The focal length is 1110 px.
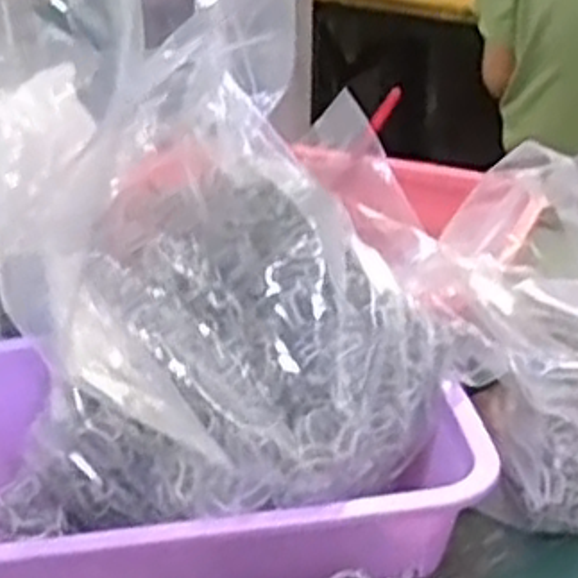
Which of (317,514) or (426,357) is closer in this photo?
(317,514)

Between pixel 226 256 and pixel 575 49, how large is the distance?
797 mm

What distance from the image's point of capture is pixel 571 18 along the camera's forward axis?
120.9cm

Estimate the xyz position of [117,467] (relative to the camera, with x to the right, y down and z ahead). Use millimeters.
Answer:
(-79, 83, 520)

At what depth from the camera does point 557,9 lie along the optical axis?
48.09 inches

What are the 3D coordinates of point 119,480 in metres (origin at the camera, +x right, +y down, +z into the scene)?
(-0.079, 0.089, 0.523)

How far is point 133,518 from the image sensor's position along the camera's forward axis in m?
0.526

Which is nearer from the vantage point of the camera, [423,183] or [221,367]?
[221,367]

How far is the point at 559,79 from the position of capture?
1.246 meters

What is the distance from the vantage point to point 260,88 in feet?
1.643

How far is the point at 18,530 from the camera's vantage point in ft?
1.731

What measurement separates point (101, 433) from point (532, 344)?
241 millimetres

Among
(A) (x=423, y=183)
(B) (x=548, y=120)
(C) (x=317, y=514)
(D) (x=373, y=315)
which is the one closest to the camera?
(C) (x=317, y=514)

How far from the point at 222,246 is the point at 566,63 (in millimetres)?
801

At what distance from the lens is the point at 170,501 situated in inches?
19.96

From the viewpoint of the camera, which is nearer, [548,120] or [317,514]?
[317,514]

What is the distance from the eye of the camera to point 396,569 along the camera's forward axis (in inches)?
20.29

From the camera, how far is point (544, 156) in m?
0.631

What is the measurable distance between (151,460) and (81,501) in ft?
0.160

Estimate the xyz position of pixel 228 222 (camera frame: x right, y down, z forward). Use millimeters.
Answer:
(-30, -33, 554)

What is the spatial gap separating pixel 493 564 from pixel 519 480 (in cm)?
4.5

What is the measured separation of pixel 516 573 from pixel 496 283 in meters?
0.164

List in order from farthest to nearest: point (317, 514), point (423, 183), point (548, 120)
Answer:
point (548, 120) > point (423, 183) > point (317, 514)
